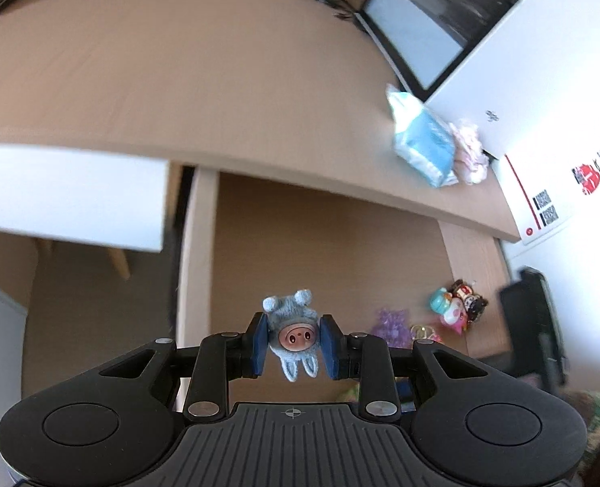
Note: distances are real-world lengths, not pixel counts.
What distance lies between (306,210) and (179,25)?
281 millimetres

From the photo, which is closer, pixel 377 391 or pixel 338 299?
pixel 377 391

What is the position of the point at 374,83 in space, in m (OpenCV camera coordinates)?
(0.097, -0.208, 0.347)

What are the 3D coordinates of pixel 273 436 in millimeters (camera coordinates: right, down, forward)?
(-5, 39, 52)

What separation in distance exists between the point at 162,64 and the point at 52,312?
93.2 cm

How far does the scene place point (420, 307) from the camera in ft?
1.327

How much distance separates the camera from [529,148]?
36.2cm

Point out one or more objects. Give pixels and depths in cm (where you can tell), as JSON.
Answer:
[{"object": "open wooden drawer", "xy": [311, 240], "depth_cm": 37.6}, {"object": "laptop", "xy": [411, 34], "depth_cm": 35.6}, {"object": "blue tissue pack", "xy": [422, 137], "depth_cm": 26.2}, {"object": "small blue plush bunny doll", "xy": [295, 333], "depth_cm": 13.3}, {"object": "white box", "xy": [533, 63]}]

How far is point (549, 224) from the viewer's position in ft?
1.081

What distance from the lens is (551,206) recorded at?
32.7 centimetres

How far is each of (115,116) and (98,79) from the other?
54 mm

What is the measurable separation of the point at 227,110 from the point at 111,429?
0.224 m

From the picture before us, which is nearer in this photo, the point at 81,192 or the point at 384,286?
the point at 81,192

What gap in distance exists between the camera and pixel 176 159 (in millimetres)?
191

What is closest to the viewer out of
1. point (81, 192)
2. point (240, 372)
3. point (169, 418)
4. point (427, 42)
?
point (169, 418)

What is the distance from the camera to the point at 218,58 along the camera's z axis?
0.244 m

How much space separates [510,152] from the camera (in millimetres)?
394

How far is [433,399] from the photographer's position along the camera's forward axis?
0.061m
